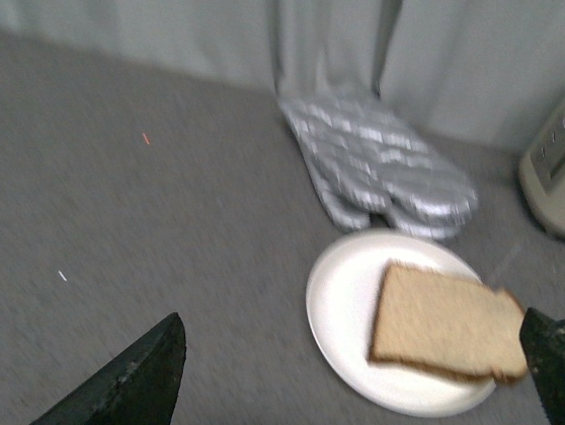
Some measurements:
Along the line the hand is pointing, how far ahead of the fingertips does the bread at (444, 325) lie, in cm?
Approximately 20.6 cm
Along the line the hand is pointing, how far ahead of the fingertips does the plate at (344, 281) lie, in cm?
Approximately 25.6 cm
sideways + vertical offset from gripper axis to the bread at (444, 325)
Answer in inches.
Right 4.4 in; down 7.0 in
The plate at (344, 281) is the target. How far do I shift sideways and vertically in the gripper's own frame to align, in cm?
Right 2.3 cm; down 16.3 cm
